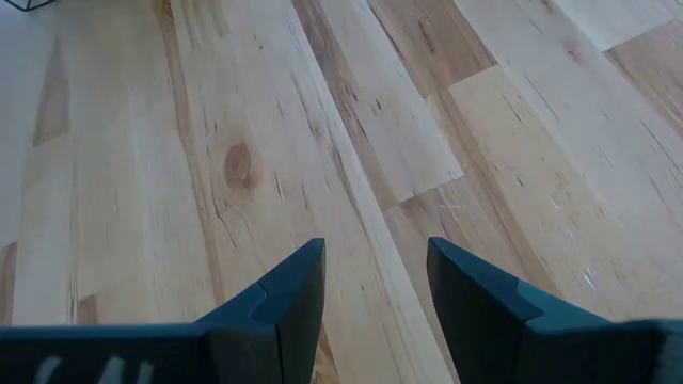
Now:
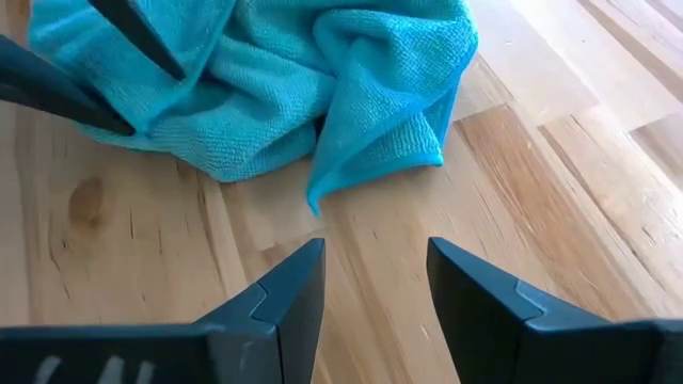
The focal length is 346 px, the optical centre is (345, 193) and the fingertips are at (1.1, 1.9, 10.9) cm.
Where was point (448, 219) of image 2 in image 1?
[607, 159]
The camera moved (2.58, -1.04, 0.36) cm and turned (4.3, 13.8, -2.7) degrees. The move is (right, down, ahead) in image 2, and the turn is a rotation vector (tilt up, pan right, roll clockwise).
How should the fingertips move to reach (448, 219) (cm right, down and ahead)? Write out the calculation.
Match in image 1: (607, 159)
Lens distortion: small
Corrected for the turn = (607, 159) rotated by (-4.3, -13.8, 2.7) degrees = (494, 197)
Disparity in x = 494 - 448 = 46 px
Pixels from centre = 494 - 345 = 149 px
Depth = (focal length * move right - pixels from centre * move ahead) / disparity = (346 * 2.58 - 149 * 0.36) / 46 = (892.68 - 53.64) / 46 = 839.04 / 46 = 18.2 cm
Right of the camera = (x - centre x) * depth / focal length = (448 - 345) * 18.2 / 346 = 5.4 cm
Down from the camera = (y - centre y) * depth / focal length = (219 - 193) * 18.2 / 346 = 1.4 cm
From the fingertips = (right, down, depth) - fingertips = (5.4, 1.4, 18.2) - (1.1, 1.9, 10.9) = (4.3, -0.5, 7.3) cm
Is that point where the fingertips would close? no
